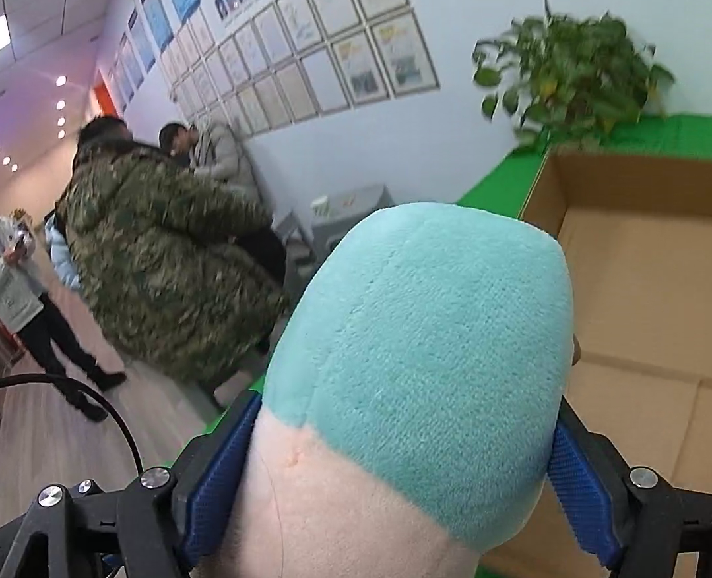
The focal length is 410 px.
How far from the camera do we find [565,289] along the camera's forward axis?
105 mm

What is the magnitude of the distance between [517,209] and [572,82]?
0.421 metres

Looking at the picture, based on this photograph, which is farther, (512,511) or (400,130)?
(400,130)

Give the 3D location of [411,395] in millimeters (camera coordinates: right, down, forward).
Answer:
(12, 24, 87)

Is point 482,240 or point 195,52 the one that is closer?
point 482,240

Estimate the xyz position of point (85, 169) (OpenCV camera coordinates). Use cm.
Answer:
(-94.4, -40.0, 112.8)

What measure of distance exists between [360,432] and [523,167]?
0.966 meters

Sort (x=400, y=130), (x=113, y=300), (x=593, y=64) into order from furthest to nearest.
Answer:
(x=400, y=130)
(x=113, y=300)
(x=593, y=64)

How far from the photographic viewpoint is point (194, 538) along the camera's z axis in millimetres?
66

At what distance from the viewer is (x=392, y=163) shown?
6.166ft

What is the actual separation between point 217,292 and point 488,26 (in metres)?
1.284

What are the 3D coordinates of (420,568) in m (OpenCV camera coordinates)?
(0.013, 0.065, 0.077)

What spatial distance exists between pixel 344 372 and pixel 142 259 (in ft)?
4.225

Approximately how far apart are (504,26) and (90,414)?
291.5 cm

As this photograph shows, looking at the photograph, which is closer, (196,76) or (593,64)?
(593,64)

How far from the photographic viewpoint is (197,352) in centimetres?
129.3

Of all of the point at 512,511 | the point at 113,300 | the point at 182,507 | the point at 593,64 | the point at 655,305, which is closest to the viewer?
the point at 182,507

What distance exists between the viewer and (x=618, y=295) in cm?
37.0

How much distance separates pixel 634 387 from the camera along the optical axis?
1.006ft

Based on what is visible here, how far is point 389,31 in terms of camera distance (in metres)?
1.393

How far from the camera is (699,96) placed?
2.466 feet

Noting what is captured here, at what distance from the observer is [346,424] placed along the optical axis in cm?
8.8

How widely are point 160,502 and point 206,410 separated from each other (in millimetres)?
1584
